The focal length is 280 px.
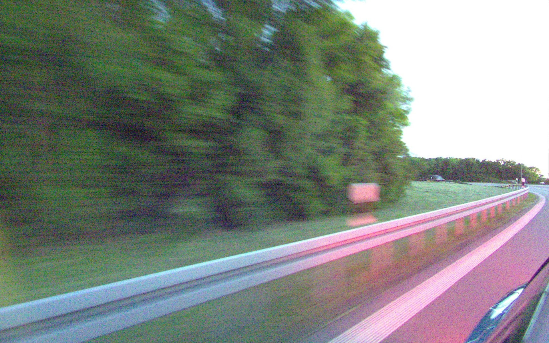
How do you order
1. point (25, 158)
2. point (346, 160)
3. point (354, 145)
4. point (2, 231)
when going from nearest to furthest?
point (2, 231) < point (25, 158) < point (354, 145) < point (346, 160)

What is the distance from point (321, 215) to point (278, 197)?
8.29 ft

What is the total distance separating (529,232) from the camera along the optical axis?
7178 mm

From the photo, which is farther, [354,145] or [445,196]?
[445,196]

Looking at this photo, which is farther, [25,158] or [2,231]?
[25,158]

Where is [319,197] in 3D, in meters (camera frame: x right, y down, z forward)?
(1.71, 0.98, 9.94)

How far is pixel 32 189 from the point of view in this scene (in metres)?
5.36

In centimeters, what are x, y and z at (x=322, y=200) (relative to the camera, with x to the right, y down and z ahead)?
(184, 110, 1012)

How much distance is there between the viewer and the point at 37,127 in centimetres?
573

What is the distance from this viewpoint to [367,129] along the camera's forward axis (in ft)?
43.9

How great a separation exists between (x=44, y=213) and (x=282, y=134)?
629 centimetres

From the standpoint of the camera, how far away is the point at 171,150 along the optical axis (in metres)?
7.46

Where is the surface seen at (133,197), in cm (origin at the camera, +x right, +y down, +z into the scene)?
(-358, 72, 741)

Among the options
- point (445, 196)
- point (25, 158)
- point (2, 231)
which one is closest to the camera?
point (2, 231)

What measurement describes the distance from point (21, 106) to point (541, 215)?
15.5 m

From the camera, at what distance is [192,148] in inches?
278

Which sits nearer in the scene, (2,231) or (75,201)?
(2,231)

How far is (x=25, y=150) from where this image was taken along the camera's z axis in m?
5.32

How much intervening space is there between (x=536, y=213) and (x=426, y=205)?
571cm

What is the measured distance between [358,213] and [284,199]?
14.8ft

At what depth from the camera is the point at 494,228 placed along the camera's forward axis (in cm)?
768

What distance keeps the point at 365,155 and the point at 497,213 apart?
19.2 ft

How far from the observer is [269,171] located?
29.6 feet
